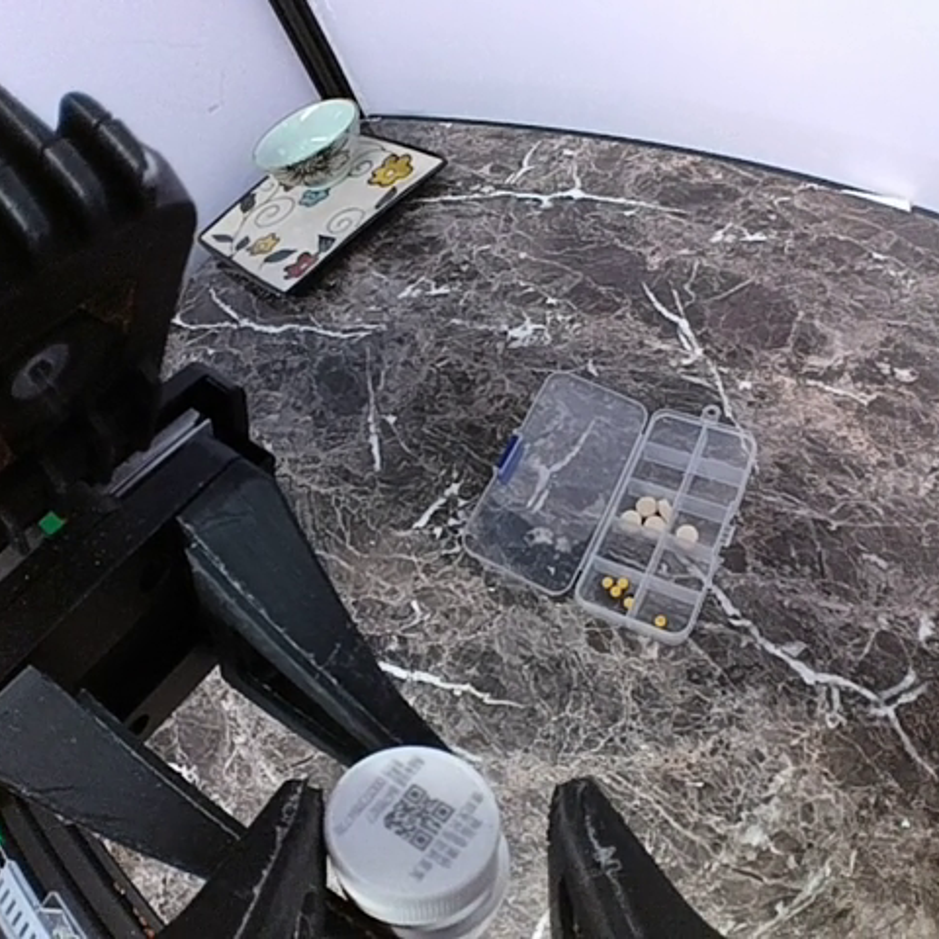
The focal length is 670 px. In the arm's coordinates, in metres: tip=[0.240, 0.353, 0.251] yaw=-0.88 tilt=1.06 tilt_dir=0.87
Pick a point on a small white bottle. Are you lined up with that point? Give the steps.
Small white bottle: pixel (415, 832)
Spot straight below the gripper: (435, 811)
Gap right in the picture ≈ 0.000 m
Gap up in the picture ≈ -0.004 m
Picture right, in the arm's axes = (cos(yaw), sin(yaw)) = (cos(-0.88), sin(-0.88)) = (0.637, -0.771)
Picture up, in the arm's axes = (-sin(yaw), cos(yaw)) = (0.771, 0.637)
Move = gap right × picture right + gap up × picture up = 0.000 × (0.637, -0.771) + (-0.004) × (0.771, 0.637) = (-0.003, -0.003) m
Target = tip + move = (0.240, 0.353) + (-0.003, -0.003) = (0.237, 0.350) m
Distance to move = √((-0.003)² + (-0.003)²) = 0.004 m
Lined up (within 0.02 m)? 0.004 < 0.02, so yes
